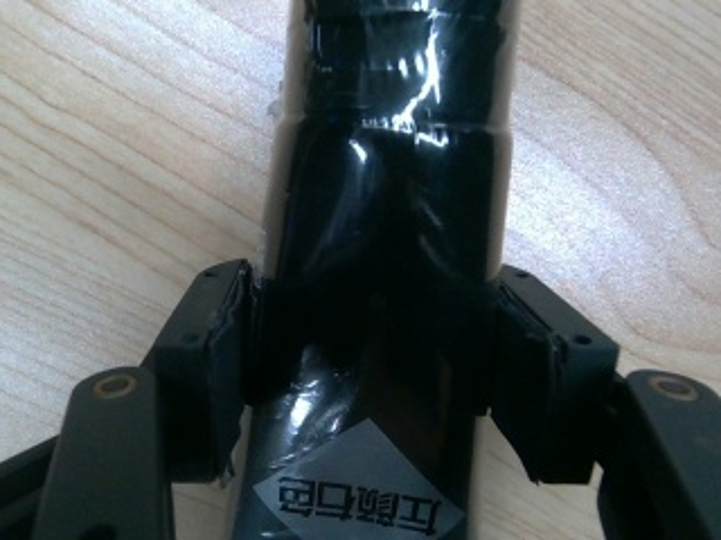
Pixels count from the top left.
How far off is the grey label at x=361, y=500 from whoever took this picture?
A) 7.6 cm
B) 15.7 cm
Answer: A)
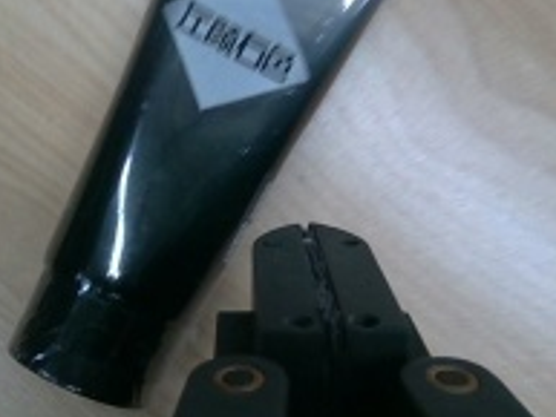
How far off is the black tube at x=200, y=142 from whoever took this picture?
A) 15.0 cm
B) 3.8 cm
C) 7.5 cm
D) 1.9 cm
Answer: A)
